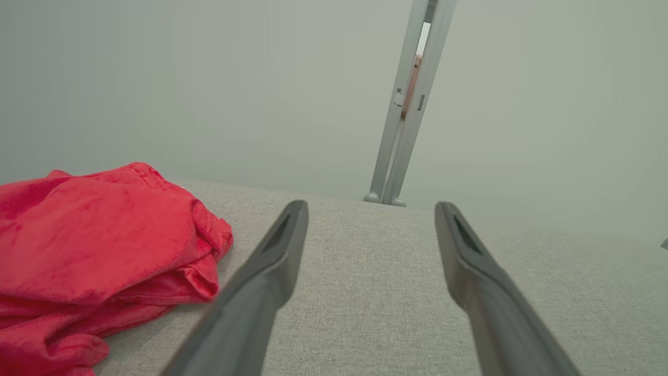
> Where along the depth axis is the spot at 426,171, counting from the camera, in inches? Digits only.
30.6
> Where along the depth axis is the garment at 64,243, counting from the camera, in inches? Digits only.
8.3
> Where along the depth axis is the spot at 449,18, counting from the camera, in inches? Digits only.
24.7
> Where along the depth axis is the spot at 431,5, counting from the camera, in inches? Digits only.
24.8
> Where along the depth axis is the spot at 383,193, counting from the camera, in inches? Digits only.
31.9
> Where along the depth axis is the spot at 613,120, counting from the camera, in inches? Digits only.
28.5
